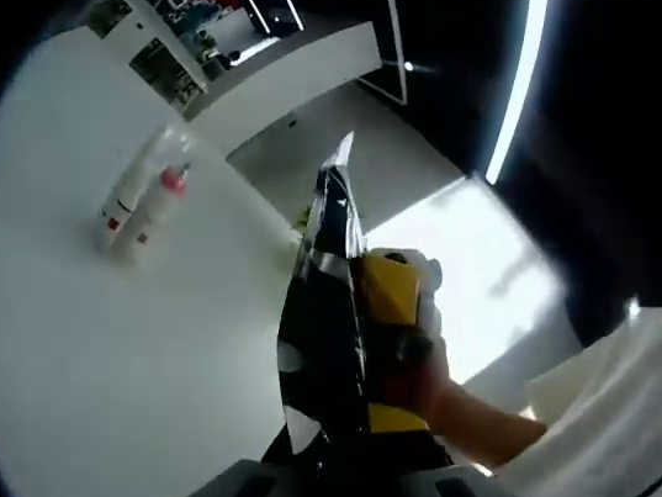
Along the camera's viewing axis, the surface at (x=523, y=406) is 1652 millimeters out.
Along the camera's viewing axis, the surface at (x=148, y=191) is 267 millimeters out.
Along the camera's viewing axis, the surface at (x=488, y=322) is 2050 millimeters out.
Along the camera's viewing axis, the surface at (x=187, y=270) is 430 millimeters out.
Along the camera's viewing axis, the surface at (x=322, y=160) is 3013 millimeters out.
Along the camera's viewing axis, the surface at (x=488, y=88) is 1742 millimeters out.
